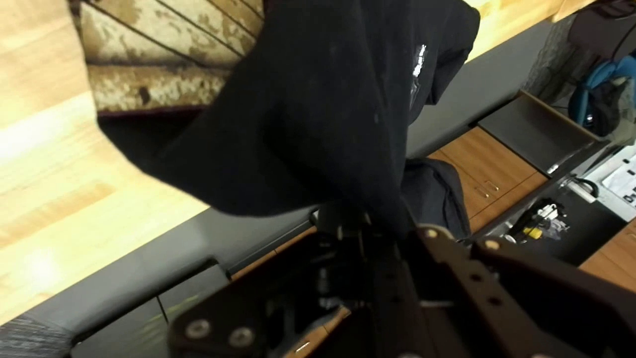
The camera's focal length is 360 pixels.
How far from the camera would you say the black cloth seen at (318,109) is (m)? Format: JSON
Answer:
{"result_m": 0.12}
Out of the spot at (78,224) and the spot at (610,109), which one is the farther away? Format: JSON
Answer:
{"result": "spot at (610,109)"}
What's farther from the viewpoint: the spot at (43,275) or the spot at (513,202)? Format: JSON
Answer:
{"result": "spot at (513,202)"}
